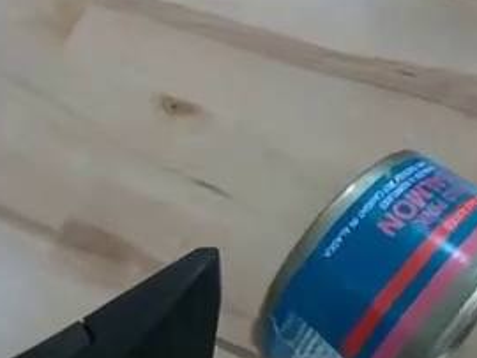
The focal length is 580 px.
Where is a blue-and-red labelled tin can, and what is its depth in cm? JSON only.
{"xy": [378, 297], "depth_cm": 13.4}
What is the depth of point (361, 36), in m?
0.251
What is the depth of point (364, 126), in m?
0.237
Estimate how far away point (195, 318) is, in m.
0.088
